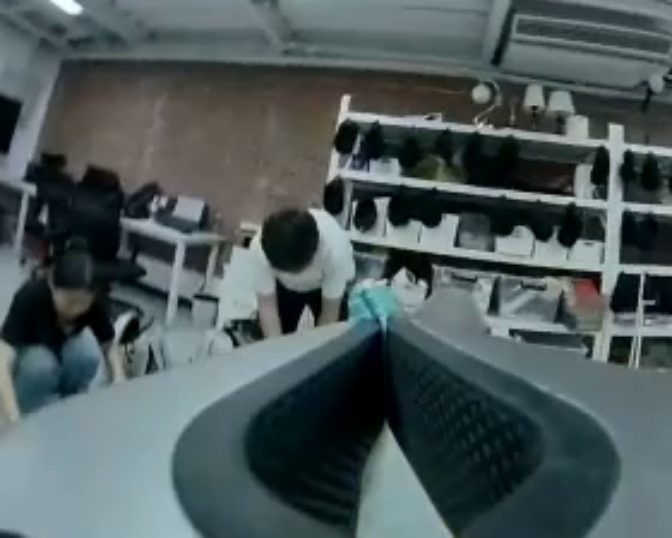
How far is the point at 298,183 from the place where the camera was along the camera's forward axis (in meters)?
3.145

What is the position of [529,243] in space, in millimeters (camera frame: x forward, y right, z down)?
(2163, 1224, -106)

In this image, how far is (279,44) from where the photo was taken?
2.963m

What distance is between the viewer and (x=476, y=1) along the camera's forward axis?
204.7 cm

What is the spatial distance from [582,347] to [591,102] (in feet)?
6.721

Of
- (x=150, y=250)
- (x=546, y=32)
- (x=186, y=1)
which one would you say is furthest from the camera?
(x=150, y=250)

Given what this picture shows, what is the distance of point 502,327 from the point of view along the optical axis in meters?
2.241

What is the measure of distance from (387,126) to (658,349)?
2.795m

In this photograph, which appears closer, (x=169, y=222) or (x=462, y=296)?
(x=462, y=296)

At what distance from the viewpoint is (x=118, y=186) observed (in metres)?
2.927

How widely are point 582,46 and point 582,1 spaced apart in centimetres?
39.6

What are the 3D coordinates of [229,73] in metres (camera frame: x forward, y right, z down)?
(3.266, -1.143, -1.906)

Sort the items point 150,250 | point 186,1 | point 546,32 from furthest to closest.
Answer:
point 150,250 → point 186,1 → point 546,32

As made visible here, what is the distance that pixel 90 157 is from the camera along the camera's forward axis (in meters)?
3.758

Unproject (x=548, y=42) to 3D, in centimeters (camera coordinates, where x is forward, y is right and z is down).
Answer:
(194.1, 151.4, -151.7)

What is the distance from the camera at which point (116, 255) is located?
3.015 m

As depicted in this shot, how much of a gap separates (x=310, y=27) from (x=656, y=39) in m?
3.028

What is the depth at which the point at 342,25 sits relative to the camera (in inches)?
110.78

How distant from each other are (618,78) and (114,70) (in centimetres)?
538.4

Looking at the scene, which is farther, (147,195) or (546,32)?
(147,195)

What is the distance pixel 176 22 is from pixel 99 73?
1.364 meters

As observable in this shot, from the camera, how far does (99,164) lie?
12.197 ft
